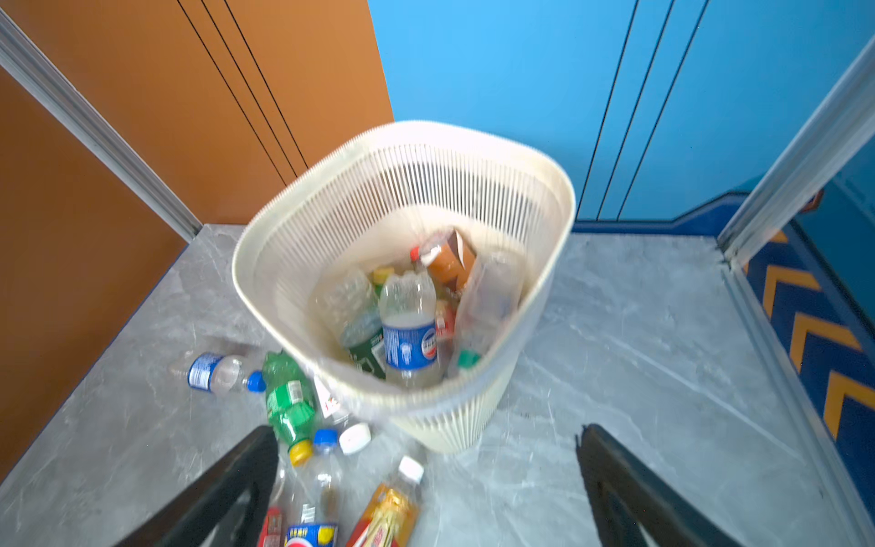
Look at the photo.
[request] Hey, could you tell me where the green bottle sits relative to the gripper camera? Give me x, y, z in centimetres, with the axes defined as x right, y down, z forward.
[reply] (-19.3, 16.4, 43.6)
